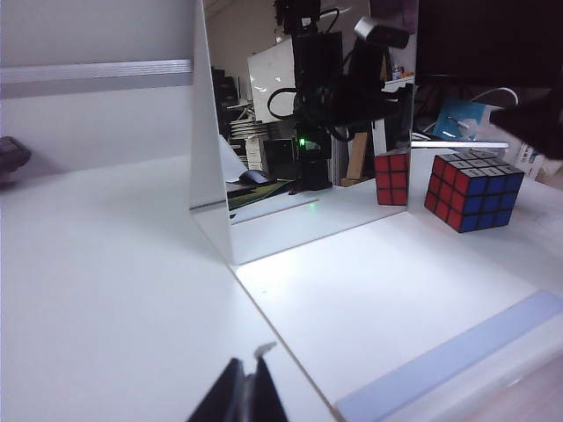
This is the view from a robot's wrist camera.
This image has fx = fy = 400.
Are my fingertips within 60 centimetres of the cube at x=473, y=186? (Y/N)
Y
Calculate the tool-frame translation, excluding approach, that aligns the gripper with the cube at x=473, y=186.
16.7 centimetres right; 7.0 centimetres down
